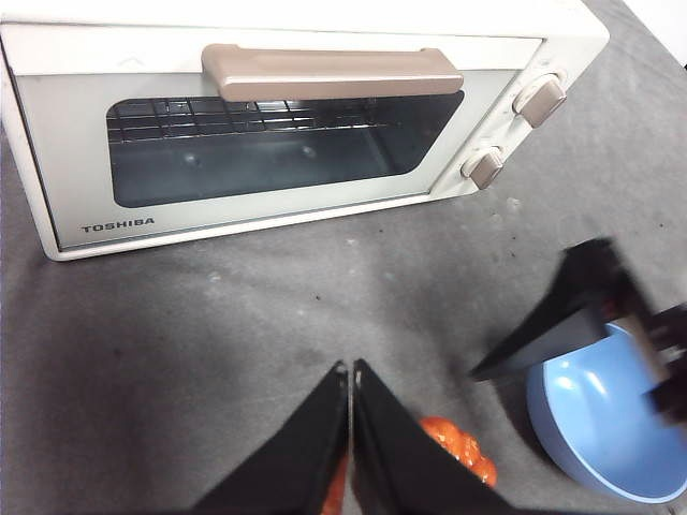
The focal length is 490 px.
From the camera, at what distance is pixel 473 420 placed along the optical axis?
14.96 inches

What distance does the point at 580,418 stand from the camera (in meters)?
0.411

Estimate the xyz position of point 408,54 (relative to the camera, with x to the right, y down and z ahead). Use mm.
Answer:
(31, -110, 263)

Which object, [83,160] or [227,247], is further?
[227,247]

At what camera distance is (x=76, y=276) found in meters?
0.333

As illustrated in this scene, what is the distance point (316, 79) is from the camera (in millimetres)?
226

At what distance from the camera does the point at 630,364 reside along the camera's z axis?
41.5 centimetres

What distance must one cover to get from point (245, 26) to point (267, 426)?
24.0 cm

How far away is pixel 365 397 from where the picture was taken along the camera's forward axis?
3.84 inches

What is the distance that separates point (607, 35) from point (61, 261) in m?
0.405

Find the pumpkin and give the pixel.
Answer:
[463, 452]

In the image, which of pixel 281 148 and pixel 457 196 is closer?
pixel 281 148

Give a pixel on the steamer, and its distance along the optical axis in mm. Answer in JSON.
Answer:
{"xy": [66, 138], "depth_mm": 234}

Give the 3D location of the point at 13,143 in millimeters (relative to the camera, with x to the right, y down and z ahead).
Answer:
(-158, -54, 228)

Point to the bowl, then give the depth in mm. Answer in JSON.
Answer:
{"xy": [600, 428], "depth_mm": 408}

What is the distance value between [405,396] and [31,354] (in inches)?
9.87

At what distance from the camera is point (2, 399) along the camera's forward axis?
0.927 feet

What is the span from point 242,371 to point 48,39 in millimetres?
225

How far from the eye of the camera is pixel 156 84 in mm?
225

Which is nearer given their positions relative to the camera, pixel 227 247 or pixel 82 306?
pixel 82 306
